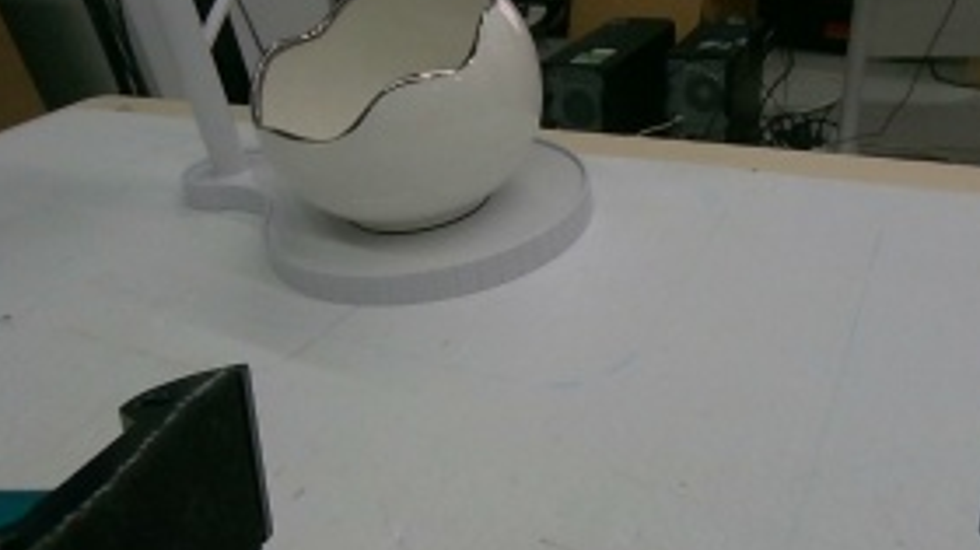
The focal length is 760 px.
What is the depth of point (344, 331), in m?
0.323
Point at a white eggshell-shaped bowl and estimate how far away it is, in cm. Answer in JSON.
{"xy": [397, 99], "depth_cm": 29.5}
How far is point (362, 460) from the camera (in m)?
0.257
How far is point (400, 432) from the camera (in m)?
0.267
